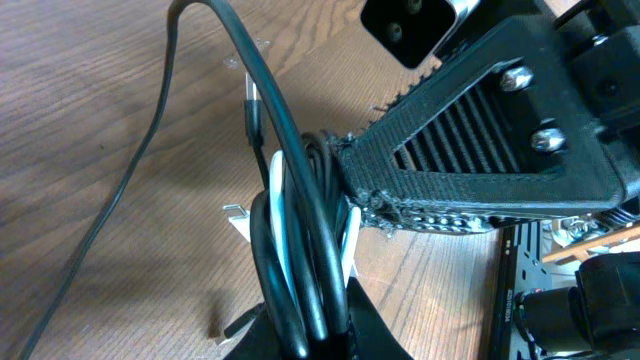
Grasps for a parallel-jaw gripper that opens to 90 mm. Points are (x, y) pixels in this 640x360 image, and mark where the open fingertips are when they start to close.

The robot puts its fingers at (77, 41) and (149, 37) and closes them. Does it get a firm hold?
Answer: No

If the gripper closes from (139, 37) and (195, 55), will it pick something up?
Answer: Yes

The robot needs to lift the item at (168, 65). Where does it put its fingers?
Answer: [[147, 49], [178, 58]]

